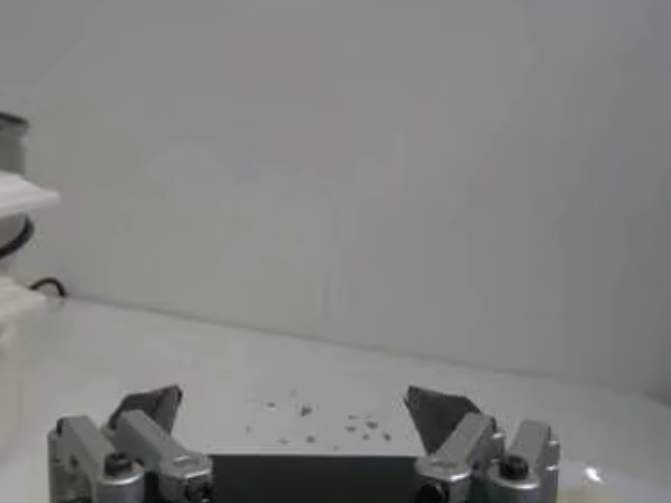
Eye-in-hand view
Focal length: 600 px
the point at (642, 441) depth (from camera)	54.8cm
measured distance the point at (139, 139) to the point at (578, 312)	46.9cm
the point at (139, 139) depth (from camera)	60.7cm
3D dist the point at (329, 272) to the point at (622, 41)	32.7cm
